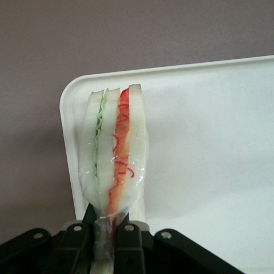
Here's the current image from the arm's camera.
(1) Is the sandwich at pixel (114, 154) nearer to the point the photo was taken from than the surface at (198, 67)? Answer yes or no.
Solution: yes
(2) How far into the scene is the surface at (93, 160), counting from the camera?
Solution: around 142 millimeters
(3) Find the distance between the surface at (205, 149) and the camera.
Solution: around 247 millimeters
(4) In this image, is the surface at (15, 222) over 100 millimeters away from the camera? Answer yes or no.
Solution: yes
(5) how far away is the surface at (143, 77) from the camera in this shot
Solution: around 238 millimeters
